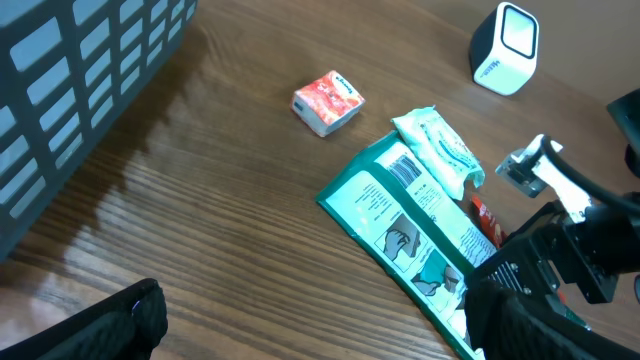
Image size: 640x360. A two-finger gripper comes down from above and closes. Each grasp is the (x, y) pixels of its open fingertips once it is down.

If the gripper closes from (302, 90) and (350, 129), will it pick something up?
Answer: Yes

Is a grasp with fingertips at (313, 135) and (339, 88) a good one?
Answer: Yes

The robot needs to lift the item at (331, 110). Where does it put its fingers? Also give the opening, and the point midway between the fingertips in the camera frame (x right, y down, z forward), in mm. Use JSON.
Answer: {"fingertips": [[285, 90], [347, 139]], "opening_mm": 90, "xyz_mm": [-5, -75, 368]}

